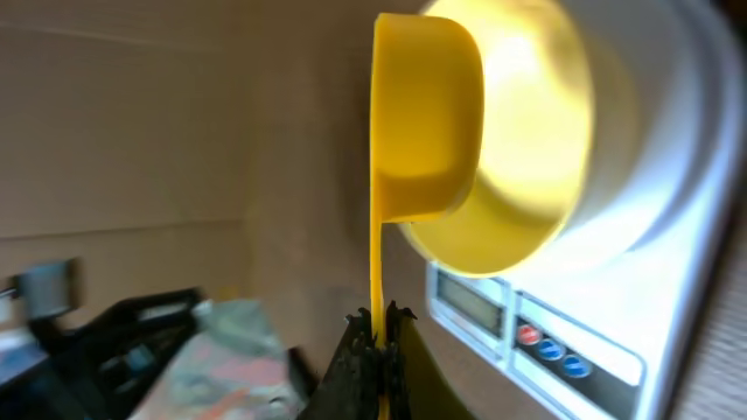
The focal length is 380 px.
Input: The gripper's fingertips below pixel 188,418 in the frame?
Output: No
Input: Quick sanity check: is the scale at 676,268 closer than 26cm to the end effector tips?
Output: Yes
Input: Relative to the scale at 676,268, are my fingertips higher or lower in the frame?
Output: Lower
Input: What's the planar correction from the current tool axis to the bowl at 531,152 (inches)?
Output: Right 2.9in, then up 0.9in
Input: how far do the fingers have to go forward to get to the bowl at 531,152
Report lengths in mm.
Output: 100mm
